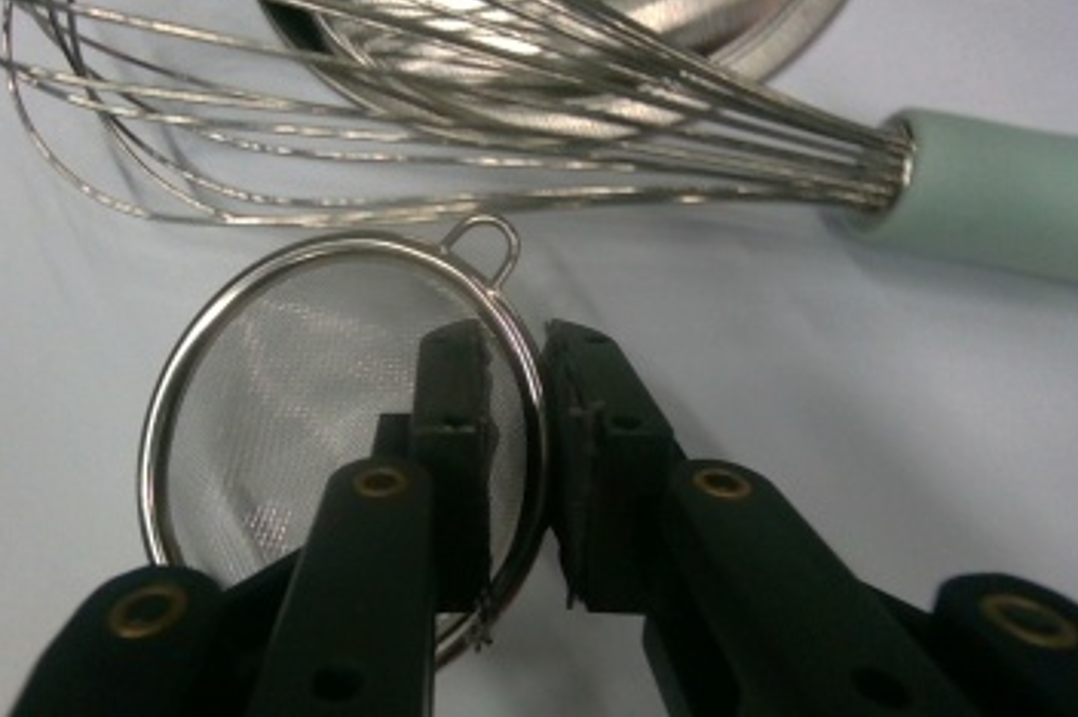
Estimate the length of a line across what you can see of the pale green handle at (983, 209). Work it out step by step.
Real span ≈ 2.2 cm
Edge pixels: (974, 259), (999, 126)
Apparent span = √((999 − 974)² + (259 − 126)²) = 135 px
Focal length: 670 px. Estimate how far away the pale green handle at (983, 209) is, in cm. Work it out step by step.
Depth = focal length × real span ÷ apparent span = 670 × 2.2 ÷ 135 = 10.9 cm
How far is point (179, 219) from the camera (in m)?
0.145
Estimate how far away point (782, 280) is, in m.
0.127
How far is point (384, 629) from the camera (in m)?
0.051
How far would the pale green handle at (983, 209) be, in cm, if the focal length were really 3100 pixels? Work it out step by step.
Depth = focal length × real span ÷ apparent span = 3100 × 2.2 ÷ 135 = 50.5 cm
